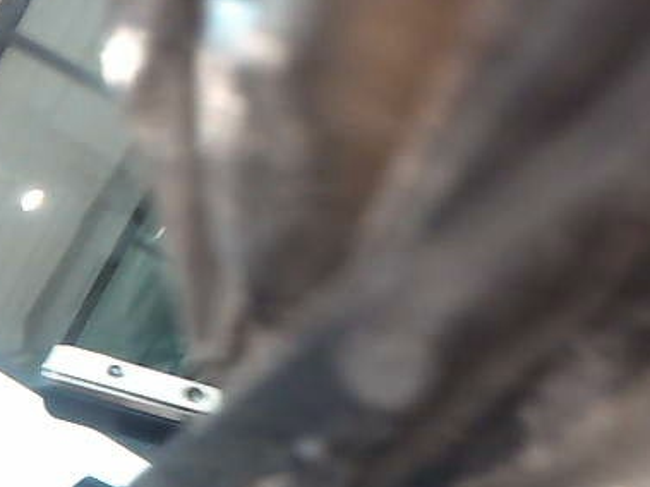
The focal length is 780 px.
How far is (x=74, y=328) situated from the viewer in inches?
122.96

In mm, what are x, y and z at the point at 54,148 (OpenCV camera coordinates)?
(-1017, -355, 2957)

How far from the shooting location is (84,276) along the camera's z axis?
10.038 feet

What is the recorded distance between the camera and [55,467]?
0.925 meters

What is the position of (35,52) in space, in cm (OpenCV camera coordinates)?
(-102.8, -67.5, 282.5)

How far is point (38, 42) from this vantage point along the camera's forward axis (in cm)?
282.2

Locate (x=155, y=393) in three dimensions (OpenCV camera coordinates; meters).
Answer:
(-0.043, 0.038, 0.194)

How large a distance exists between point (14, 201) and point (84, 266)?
350 millimetres

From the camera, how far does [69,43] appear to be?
285.2 cm

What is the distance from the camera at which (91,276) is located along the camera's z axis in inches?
121.46

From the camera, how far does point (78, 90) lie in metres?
2.924

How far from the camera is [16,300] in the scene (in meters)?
3.024

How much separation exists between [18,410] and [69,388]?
2.739 feet

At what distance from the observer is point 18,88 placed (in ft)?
9.374
